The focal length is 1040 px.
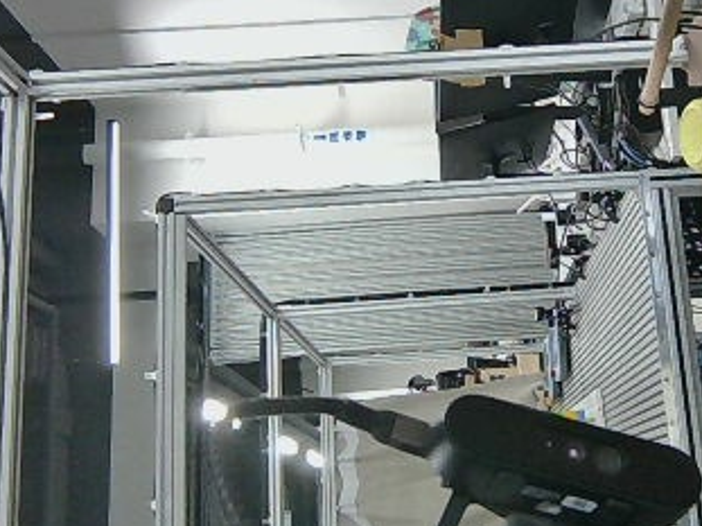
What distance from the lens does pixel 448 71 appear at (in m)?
1.391

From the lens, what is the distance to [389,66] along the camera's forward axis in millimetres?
1398

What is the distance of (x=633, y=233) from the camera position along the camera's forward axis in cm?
210.5

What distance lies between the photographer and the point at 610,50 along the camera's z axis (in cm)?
137.4

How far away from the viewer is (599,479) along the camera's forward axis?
313 millimetres

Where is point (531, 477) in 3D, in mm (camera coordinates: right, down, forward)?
(54, 65, 314)

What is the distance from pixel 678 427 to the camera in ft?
6.202

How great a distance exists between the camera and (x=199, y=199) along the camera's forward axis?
2.064 meters

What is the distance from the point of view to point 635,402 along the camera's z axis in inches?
88.19

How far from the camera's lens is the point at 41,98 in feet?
4.698
